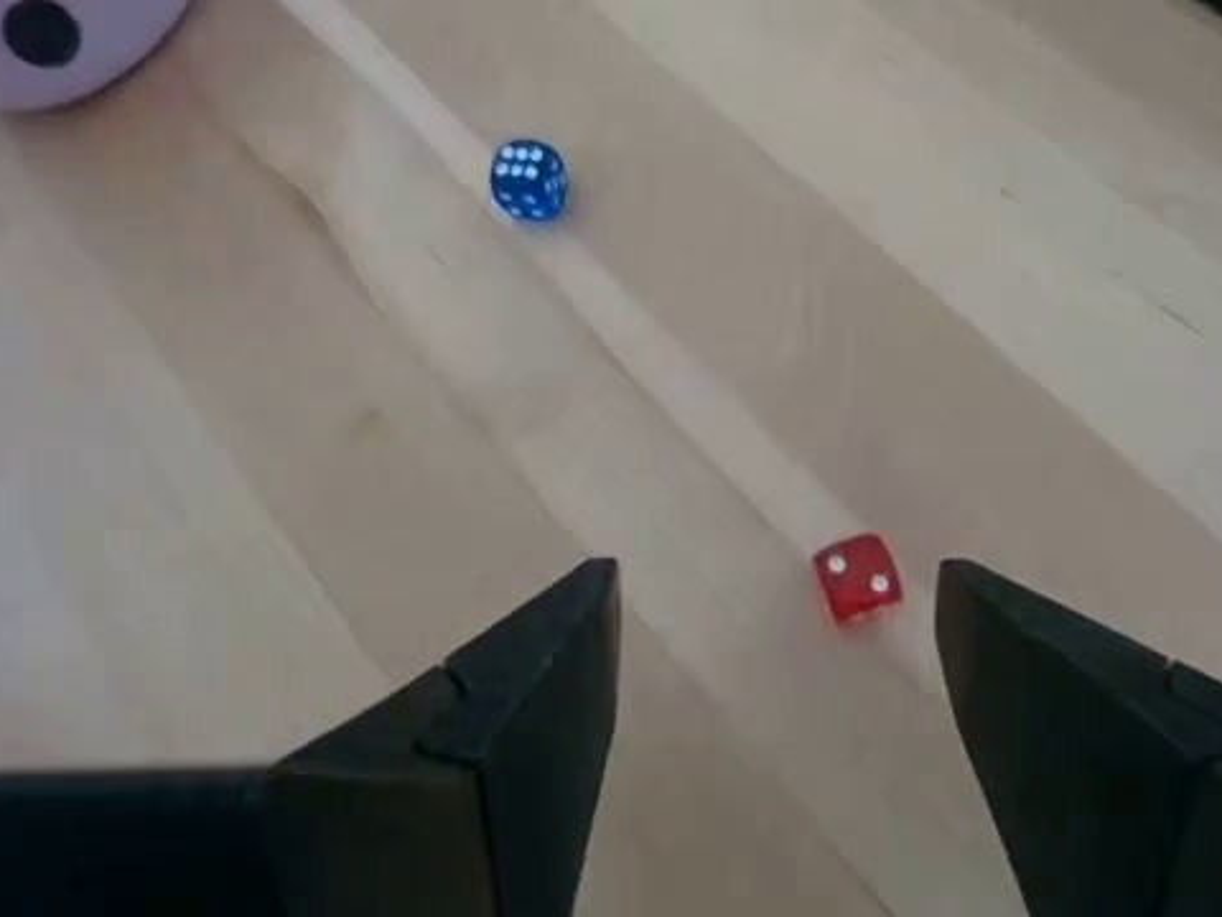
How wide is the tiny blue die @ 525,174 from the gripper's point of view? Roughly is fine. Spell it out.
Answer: eighteen millimetres
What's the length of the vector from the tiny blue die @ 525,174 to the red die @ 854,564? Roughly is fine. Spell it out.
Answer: one hundred sixteen millimetres
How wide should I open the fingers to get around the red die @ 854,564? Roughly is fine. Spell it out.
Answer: fourteen millimetres
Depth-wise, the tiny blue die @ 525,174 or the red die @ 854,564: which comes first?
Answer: the red die
